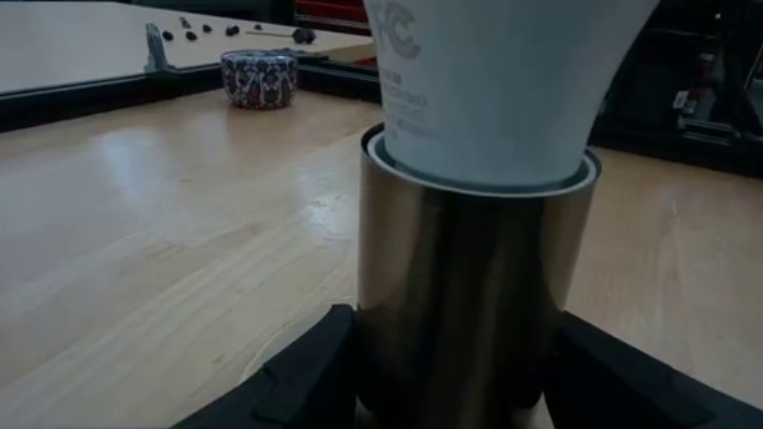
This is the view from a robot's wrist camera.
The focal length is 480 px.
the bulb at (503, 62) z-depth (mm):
60
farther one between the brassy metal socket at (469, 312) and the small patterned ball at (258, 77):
small patterned ball
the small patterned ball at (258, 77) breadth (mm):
56
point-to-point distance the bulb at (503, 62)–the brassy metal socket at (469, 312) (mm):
39
